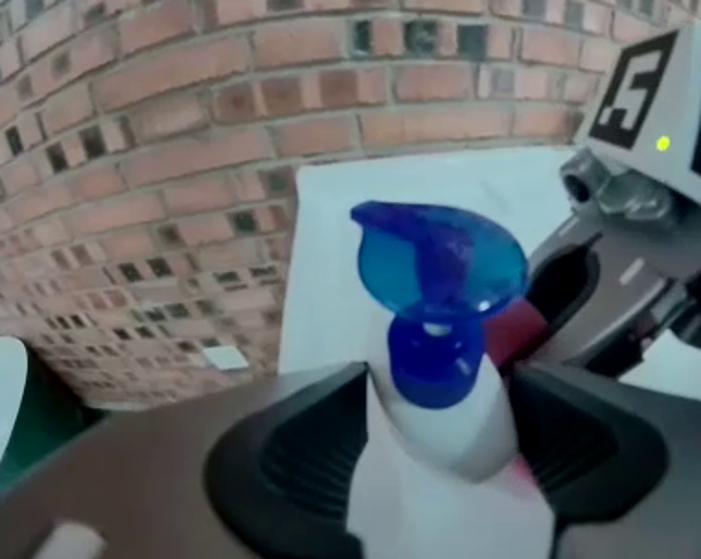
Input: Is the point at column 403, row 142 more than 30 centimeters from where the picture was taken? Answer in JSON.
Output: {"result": true}
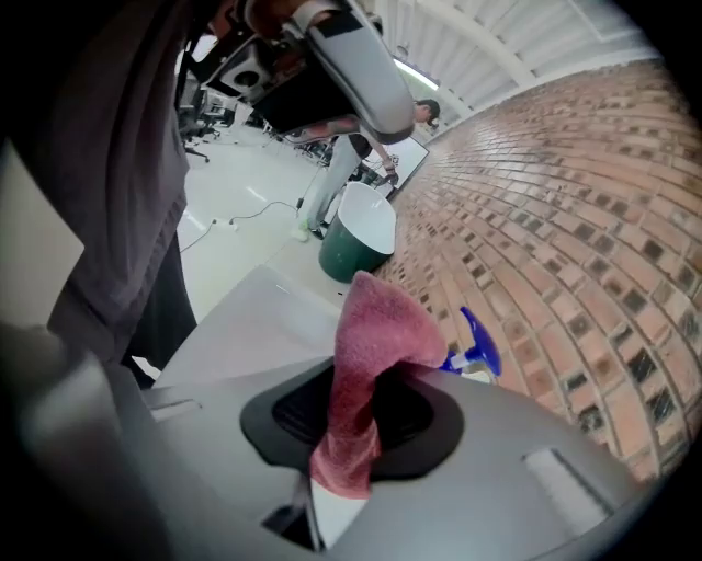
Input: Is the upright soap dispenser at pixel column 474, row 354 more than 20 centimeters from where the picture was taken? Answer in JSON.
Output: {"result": false}
